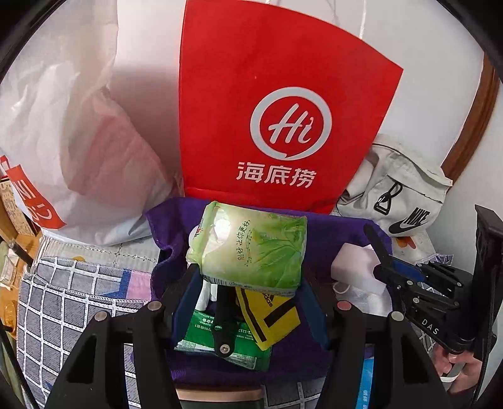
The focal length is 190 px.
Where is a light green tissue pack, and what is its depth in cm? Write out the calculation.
Position in the image: (250, 249)
Endpoints: (193, 239), (303, 258)
Size in pixels = sqrt((303 - 193)^2 + (258 - 239)^2) = 112 px
Actual size ≈ 7.0 cm
Depth = focal length * actual size / size in pixels = 190 * 7.0 / 112 = 11.9 cm
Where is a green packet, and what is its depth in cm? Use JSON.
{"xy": [247, 355], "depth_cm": 16.5}
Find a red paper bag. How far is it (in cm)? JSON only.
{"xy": [285, 100], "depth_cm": 15.2}
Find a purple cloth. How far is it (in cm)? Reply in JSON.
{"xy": [297, 358], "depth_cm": 17.4}
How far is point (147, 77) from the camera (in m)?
0.195
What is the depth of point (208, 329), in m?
0.171
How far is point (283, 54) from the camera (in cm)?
11.7
